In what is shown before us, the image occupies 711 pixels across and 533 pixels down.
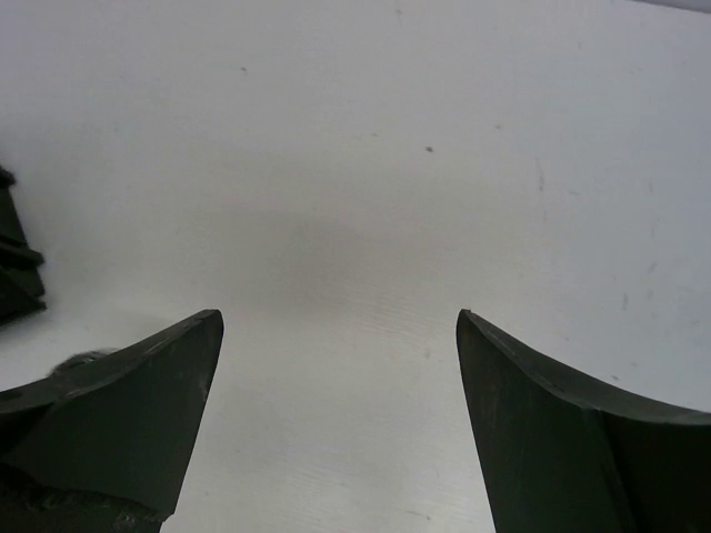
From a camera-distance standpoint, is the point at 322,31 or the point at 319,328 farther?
the point at 322,31

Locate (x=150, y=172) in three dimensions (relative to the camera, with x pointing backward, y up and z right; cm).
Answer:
(-42.0, 9.8, -20.0)

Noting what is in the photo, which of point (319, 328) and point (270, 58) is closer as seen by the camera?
point (319, 328)

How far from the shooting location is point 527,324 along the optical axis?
1.277 feet

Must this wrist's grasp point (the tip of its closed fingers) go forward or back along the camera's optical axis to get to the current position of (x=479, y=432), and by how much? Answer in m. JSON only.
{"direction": "back", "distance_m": 0.024}

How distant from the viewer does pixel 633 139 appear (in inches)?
16.80

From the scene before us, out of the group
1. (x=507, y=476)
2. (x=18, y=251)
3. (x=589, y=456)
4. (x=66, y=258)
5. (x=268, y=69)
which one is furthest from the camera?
(x=268, y=69)

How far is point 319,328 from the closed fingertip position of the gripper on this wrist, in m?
0.243

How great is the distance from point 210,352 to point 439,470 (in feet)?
0.944

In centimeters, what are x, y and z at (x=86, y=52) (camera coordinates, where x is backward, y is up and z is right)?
(-44.9, 23.1, -28.2)

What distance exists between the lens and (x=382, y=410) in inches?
14.75

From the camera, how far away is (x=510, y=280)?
398mm

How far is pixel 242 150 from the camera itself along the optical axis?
1.395ft

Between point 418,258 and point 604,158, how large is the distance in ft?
0.696

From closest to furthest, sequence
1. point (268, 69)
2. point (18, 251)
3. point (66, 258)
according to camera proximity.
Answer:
point (18, 251)
point (66, 258)
point (268, 69)

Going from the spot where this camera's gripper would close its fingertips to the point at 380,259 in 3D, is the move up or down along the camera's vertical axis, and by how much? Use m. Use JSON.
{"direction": "up", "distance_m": 0.030}

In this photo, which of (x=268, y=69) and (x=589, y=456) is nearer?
(x=589, y=456)

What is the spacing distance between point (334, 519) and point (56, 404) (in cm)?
33.9

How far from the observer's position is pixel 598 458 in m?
0.064

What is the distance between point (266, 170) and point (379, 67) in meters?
0.160

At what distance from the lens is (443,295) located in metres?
0.395

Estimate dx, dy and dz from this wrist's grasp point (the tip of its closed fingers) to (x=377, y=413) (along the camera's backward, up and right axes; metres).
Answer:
(-0.224, -0.104, 0.025)

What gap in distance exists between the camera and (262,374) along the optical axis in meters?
0.381

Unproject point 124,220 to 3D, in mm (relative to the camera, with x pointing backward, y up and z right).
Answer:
(-411, 50, -219)

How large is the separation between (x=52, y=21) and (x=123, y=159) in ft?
0.606

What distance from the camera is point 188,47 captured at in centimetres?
45.0

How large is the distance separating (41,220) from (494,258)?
1.412 ft
